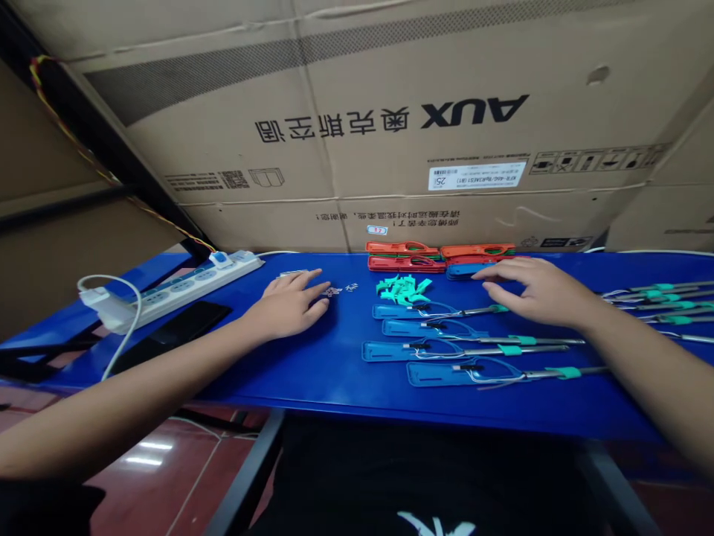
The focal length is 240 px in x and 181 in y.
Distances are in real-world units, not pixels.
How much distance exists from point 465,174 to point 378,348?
38.4cm

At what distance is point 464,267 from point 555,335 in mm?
188

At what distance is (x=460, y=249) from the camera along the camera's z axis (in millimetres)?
481

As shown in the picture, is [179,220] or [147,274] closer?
[179,220]

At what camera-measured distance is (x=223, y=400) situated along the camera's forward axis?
303 mm

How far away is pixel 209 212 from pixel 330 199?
279 millimetres

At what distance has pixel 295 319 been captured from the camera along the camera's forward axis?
32.3cm

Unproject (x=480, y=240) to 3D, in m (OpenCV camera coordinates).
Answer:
(0.262, -0.078, 0.492)

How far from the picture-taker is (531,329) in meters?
0.325

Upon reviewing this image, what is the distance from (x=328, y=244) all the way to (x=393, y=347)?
0.344 m

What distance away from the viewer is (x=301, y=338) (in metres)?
0.365

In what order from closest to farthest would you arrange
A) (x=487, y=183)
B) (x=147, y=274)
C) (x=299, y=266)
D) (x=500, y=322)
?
(x=500, y=322) → (x=487, y=183) → (x=299, y=266) → (x=147, y=274)

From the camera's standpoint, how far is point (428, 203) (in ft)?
1.427

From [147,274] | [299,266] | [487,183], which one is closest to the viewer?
[487,183]

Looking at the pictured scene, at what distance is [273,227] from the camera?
1.809ft

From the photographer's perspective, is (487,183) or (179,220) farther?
(179,220)

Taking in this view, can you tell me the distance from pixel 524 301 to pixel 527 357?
4.24 inches

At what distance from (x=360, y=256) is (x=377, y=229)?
9.8cm

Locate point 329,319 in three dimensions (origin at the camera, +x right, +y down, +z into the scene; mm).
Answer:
(-45, 111, 394)

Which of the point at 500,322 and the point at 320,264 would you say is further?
the point at 320,264

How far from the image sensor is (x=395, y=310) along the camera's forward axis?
1.268 ft

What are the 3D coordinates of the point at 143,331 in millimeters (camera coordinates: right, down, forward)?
(-352, 138, 415)

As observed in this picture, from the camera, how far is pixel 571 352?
0.291m
